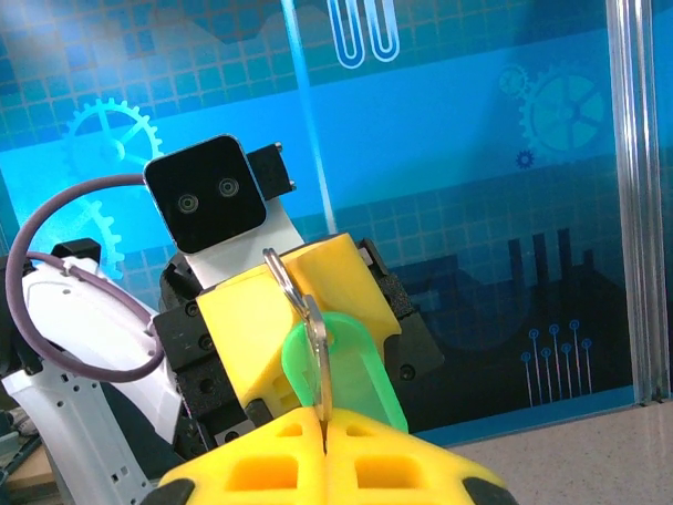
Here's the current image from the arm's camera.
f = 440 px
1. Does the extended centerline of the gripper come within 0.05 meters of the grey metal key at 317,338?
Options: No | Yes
Yes
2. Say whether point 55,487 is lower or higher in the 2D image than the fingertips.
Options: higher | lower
lower
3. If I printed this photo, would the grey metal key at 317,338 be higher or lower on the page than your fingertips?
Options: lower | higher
higher
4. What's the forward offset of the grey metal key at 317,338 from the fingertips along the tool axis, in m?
0.006 meters.
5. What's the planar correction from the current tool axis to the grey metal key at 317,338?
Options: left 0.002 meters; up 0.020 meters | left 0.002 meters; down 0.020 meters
left 0.002 meters; up 0.020 meters
